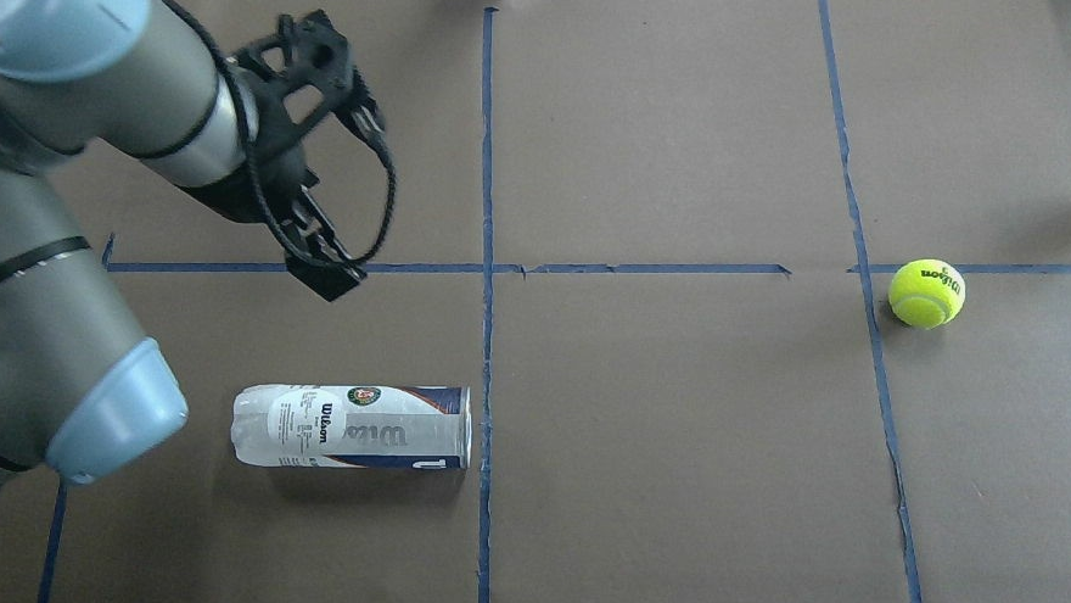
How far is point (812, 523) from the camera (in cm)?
80.4
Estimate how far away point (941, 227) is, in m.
0.921
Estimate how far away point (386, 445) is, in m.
0.782
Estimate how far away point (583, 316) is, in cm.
88.4
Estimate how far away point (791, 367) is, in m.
0.862
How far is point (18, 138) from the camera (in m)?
0.408
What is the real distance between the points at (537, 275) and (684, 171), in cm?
20.8
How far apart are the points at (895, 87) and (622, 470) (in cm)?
56.4
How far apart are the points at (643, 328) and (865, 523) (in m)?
0.283
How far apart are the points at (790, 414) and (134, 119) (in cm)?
64.9
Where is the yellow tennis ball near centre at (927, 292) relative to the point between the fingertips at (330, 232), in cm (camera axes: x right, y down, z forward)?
54.7, 3.4, 15.1
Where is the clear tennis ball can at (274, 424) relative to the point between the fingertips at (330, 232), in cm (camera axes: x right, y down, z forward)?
-6.8, 15.8, 8.9
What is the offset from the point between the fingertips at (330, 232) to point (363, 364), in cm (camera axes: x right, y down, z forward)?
-0.5, 10.4, 18.6
